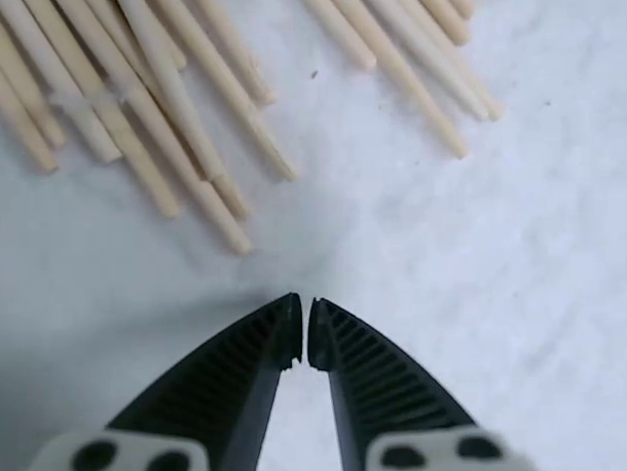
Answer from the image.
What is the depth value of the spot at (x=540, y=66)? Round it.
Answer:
5 inches, roughly.
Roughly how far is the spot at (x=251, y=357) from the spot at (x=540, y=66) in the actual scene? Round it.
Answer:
Close to 5 inches.
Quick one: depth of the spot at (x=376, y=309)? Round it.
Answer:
Roughly 5 inches from the viewpoint.
